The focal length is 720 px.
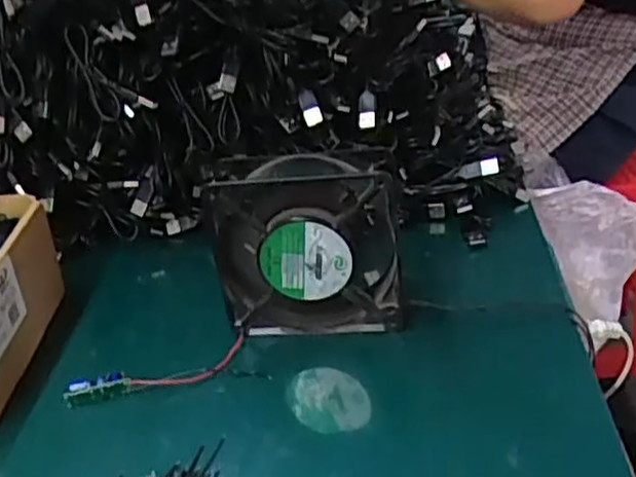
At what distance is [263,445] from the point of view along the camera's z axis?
1.354ft

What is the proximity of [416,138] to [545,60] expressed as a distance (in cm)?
55.6

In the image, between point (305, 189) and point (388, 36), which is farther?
point (388, 36)

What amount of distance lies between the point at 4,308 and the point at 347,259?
0.228 metres

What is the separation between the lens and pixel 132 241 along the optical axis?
0.611 m

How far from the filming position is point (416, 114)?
1.999 feet

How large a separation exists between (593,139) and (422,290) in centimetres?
68.1

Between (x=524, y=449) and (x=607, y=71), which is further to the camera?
(x=607, y=71)

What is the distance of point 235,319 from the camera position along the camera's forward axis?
0.494m

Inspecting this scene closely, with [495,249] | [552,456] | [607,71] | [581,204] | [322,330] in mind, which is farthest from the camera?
[607,71]

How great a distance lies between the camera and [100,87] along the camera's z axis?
528 mm

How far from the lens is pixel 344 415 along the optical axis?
1.724 feet

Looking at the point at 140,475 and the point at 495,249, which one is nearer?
the point at 140,475

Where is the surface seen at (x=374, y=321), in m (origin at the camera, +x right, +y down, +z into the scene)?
(0.038, 0.056, 0.484)

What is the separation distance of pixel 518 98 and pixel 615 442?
29.84 inches

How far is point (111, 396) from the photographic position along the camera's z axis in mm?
461

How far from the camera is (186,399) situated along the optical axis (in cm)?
45.0

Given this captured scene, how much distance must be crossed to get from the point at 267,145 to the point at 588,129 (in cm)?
65.9

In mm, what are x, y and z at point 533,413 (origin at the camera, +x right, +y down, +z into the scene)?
(123, 100, 411)

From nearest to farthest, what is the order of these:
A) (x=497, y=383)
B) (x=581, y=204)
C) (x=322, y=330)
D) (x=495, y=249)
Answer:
(x=497, y=383)
(x=322, y=330)
(x=495, y=249)
(x=581, y=204)

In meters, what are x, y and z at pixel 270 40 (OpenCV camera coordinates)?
(-0.034, -0.142, 0.513)

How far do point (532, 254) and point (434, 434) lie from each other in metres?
0.209

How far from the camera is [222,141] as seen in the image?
56.9cm
